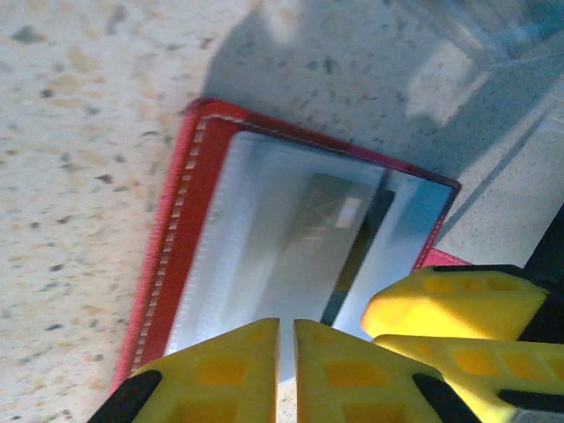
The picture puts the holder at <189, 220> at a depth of 78 mm.
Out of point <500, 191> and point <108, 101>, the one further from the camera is point <500, 191>.
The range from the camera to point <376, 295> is 132 mm.
